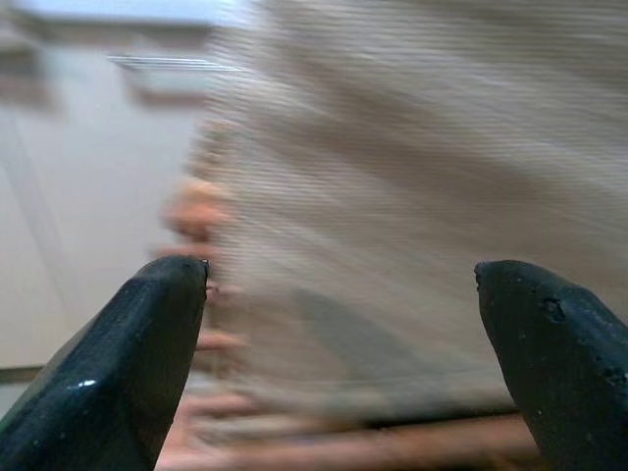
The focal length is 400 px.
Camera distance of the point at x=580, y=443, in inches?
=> 2.6in
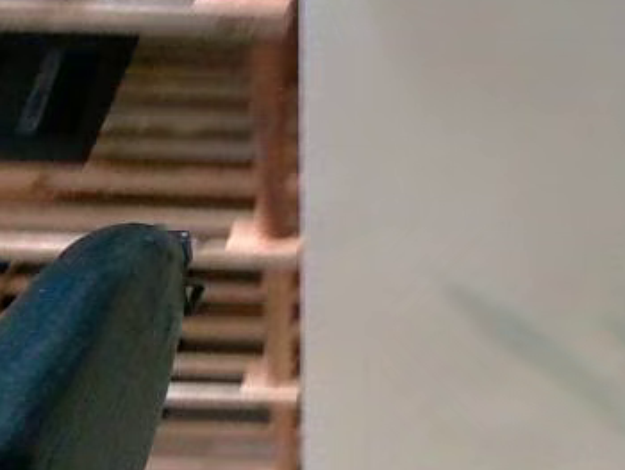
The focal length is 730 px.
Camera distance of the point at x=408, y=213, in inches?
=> 17.2in
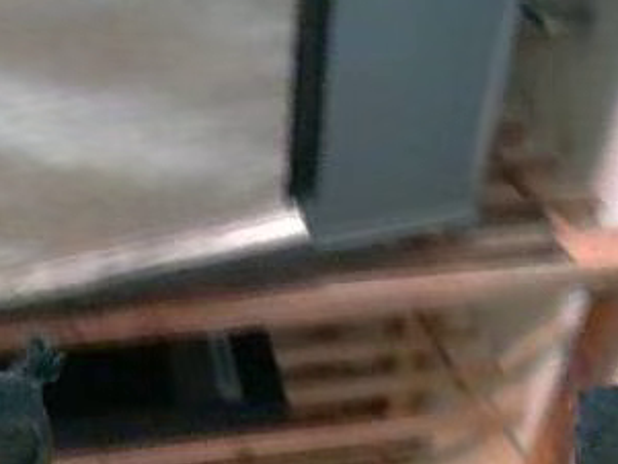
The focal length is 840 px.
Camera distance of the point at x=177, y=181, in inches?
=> 12.9in
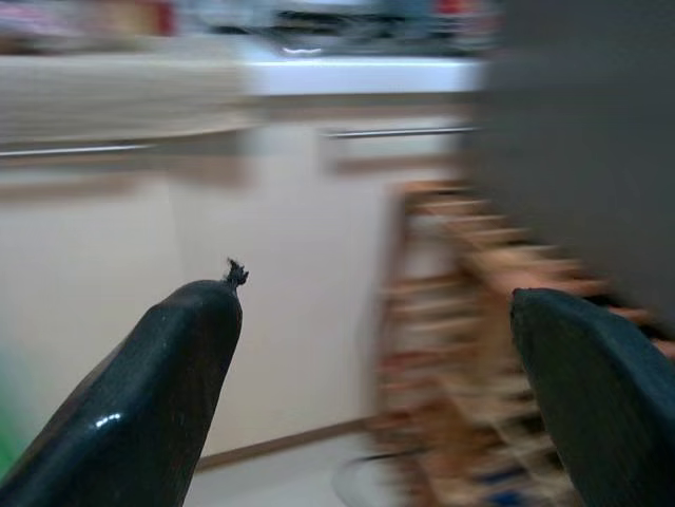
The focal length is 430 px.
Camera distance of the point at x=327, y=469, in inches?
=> 36.3in
